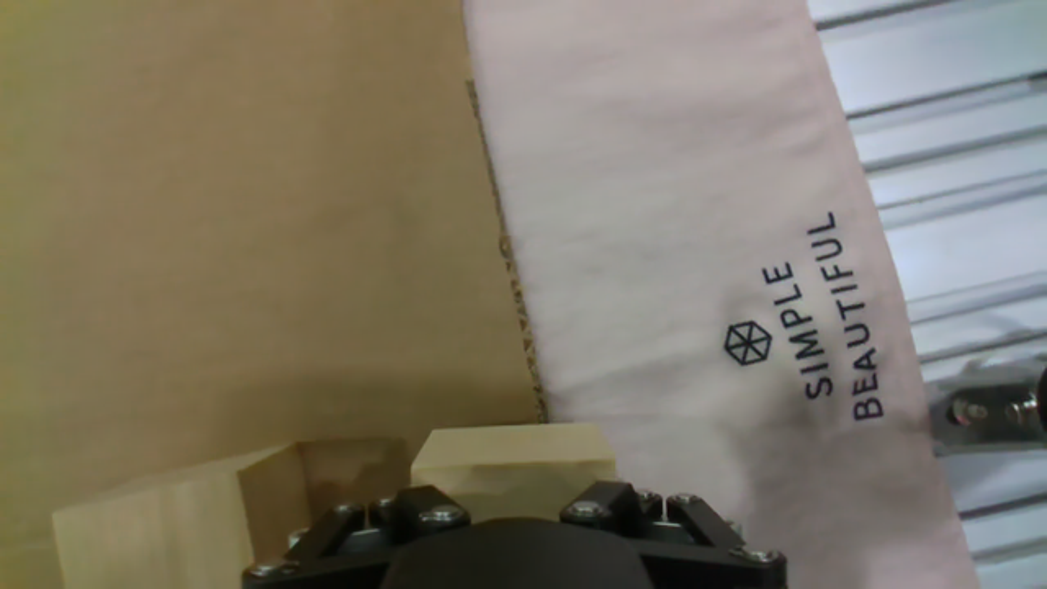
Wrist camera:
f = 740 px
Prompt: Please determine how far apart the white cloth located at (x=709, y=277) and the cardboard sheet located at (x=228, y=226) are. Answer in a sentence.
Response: That's roughly 7.5 inches.

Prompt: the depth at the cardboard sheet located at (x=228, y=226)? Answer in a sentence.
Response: The camera is 11.5 inches from the cardboard sheet located at (x=228, y=226).

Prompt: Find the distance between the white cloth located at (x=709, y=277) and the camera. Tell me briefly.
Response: 11.6 inches from the camera.

